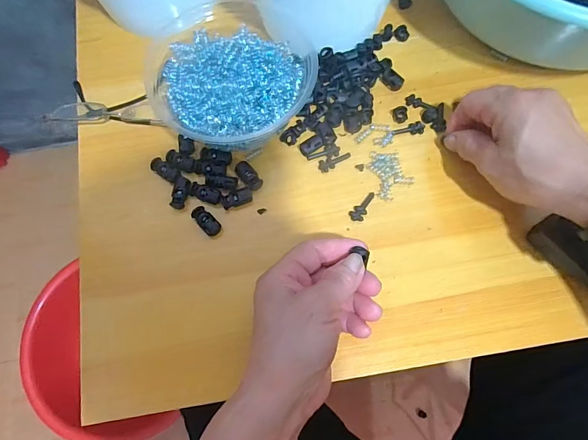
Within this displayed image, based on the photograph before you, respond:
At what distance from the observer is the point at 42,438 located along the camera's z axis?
0.725m

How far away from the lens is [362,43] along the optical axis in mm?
371

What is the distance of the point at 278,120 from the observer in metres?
0.307

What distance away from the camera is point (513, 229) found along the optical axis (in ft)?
1.055

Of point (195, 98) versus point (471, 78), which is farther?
point (471, 78)

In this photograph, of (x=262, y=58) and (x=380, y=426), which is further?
(x=380, y=426)

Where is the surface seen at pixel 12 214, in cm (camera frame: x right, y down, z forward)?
(-69.8, -1.4, 91.4)

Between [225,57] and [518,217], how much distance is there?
0.927 ft

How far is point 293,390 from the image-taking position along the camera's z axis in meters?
0.209

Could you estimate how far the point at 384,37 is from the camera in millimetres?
383

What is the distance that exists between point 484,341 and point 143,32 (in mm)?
434

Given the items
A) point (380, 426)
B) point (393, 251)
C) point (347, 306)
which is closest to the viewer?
point (347, 306)

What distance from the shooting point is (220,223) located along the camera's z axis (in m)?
0.326

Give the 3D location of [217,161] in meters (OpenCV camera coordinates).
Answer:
(-0.068, -0.051, 0.336)

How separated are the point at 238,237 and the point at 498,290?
0.214m

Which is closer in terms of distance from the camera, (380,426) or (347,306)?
(347,306)

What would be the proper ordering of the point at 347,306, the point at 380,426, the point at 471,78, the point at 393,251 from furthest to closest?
1. the point at 380,426
2. the point at 471,78
3. the point at 393,251
4. the point at 347,306

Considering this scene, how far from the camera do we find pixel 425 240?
317mm

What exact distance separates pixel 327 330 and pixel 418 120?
0.734 ft

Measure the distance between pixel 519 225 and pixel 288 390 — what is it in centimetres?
23.7

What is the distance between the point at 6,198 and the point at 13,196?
0.014 m

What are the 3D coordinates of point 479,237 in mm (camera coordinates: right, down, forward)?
(153, 15, 320)

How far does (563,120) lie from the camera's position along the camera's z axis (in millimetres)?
265
